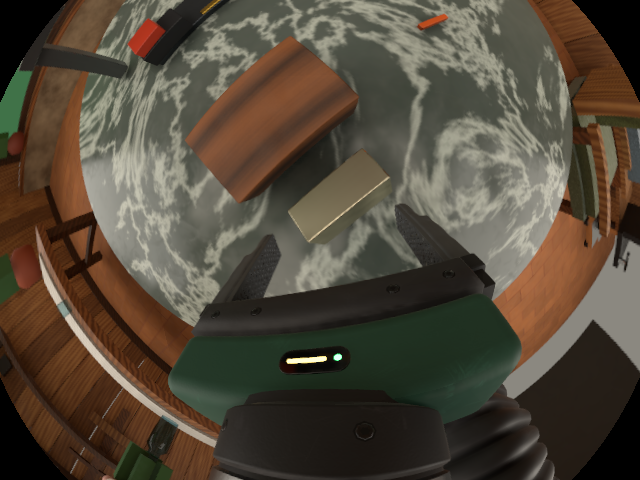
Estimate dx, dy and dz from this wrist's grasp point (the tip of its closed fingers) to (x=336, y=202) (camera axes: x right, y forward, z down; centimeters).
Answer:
(0.2, 0.8, -2.7)

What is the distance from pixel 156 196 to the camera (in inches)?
10.87

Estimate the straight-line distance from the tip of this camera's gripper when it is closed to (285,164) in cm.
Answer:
9.2

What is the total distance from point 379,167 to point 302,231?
0.314ft

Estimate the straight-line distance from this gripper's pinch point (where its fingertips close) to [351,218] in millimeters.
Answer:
38

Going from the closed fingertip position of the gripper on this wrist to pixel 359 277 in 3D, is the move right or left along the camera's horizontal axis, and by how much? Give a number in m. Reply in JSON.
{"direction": "right", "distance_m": 0.045}

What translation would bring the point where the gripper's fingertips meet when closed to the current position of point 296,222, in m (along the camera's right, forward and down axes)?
(-0.037, 0.023, -0.010)

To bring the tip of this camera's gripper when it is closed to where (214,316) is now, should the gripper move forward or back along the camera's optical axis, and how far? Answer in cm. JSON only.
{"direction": "back", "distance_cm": 10.9}

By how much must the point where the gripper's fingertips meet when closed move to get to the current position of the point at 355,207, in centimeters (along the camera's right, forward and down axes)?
(2.0, 0.7, -2.3)

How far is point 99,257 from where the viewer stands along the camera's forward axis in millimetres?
1313

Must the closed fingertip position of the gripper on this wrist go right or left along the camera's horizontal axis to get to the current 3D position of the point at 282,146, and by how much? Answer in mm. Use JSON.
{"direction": "left", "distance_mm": 48}

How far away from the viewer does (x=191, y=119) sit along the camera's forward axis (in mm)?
233

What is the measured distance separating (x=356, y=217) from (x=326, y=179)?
5.3cm

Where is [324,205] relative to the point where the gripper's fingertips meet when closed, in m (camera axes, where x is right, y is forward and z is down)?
(-0.009, 0.012, -0.025)

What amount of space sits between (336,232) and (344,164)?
2.88 inches

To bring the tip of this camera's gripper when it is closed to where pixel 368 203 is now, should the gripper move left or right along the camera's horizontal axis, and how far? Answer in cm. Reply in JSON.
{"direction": "right", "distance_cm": 3.5}

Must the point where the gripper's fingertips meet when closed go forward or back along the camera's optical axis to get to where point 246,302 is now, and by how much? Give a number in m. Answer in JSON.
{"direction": "back", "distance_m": 0.104}

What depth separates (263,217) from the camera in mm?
279

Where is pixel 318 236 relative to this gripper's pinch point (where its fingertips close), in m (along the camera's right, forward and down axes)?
(-0.015, 0.017, 0.004)

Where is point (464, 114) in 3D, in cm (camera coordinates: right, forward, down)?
(20.4, 20.9, -17.7)
